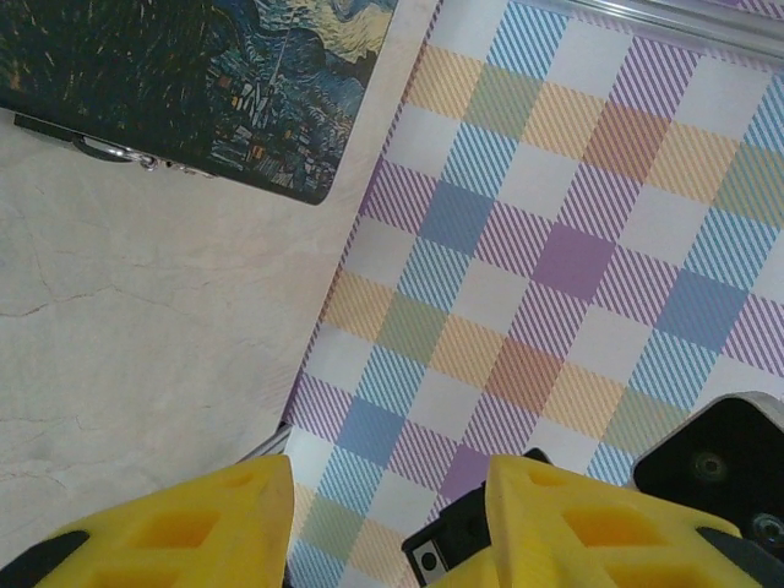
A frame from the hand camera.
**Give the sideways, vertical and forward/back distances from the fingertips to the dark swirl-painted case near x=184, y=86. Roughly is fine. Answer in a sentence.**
Getting the fingertips onto the dark swirl-painted case near x=184, y=86 requires moving 6 centimetres to the left, 7 centimetres up and 10 centimetres forward.

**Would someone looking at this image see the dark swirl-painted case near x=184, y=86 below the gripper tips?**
No.

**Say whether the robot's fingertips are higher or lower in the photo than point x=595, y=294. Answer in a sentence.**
The robot's fingertips are lower in the photo.

